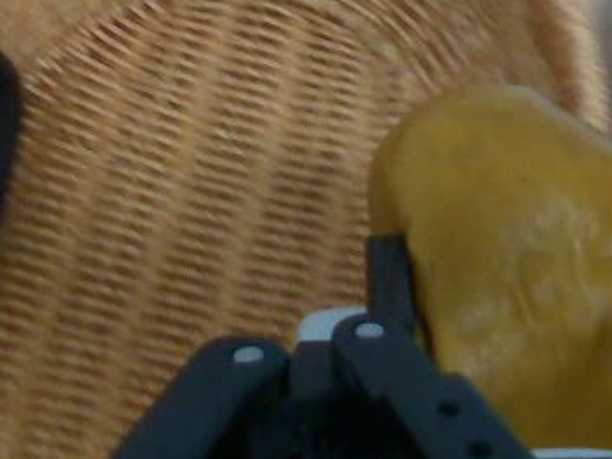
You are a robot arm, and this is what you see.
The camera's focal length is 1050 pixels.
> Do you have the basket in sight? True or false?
true
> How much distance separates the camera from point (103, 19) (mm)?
396
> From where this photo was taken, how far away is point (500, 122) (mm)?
196
